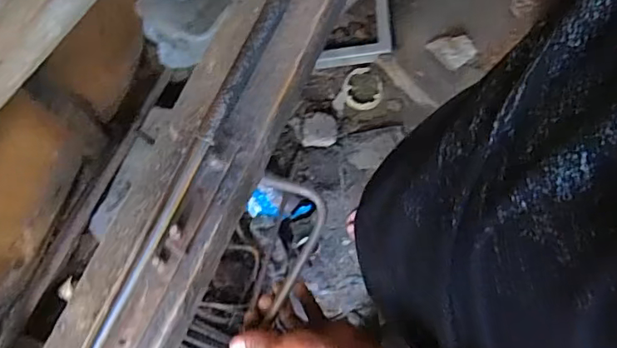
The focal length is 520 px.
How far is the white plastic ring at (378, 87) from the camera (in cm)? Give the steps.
Edge pixels: (363, 67), (363, 110)
True size ≈ 11.8 cm
Size in pixels = 110 − 67 = 43 px
Distance = focal length × true size ÷ size in pixels = 520 × 11.8 ÷ 43 = 142.7 cm
